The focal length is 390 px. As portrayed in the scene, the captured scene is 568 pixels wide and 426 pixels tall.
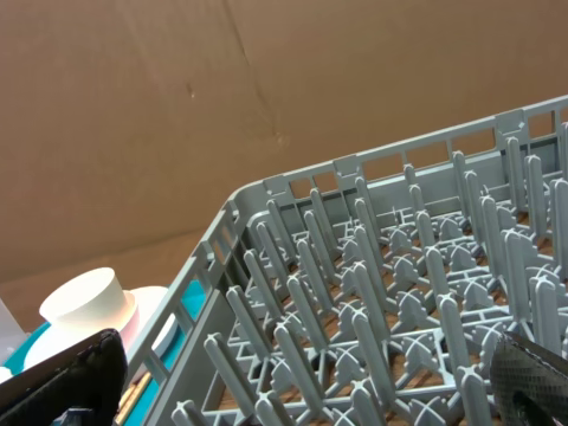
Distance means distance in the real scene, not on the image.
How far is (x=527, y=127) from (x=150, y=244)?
2.091 feet

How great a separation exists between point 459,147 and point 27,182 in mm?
748

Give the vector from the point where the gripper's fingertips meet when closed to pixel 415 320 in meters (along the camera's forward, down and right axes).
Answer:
(0.222, 0.056, 0.106)

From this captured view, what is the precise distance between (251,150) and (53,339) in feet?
1.181

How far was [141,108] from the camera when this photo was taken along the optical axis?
0.618 metres

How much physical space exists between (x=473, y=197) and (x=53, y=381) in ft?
1.318

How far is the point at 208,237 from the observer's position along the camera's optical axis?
403mm

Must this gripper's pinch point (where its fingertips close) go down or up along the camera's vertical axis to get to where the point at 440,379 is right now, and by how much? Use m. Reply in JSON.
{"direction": "down", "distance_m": 0.087}

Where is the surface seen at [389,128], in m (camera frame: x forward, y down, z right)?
(0.552, -0.124, 0.155)

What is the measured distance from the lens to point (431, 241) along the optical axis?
0.382m

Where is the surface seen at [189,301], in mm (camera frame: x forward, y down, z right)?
(498, 112, -119)

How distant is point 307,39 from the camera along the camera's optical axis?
1.705 feet

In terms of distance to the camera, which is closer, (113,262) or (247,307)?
(247,307)

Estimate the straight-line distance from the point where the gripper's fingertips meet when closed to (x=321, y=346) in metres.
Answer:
0.246

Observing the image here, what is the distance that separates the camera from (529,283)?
280mm

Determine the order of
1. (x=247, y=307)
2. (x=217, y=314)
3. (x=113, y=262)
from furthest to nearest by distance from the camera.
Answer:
(x=113, y=262)
(x=217, y=314)
(x=247, y=307)

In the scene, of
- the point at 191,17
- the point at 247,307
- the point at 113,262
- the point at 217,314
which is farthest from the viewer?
the point at 113,262

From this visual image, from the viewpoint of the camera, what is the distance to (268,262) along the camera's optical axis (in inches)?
18.66

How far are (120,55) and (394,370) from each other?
567 millimetres

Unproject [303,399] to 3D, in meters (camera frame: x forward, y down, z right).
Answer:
(0.300, 0.146, 0.016)

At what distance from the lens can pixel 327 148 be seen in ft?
1.926

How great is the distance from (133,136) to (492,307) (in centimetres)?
57.8

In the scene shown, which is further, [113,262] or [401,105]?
[113,262]

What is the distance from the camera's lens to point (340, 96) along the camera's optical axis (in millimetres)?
546

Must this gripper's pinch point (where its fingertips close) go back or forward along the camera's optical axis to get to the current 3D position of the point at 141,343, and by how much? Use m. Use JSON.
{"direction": "forward", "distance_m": 0.183}

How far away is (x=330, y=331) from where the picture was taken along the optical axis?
362 millimetres

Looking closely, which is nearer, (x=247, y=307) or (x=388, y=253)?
(x=247, y=307)
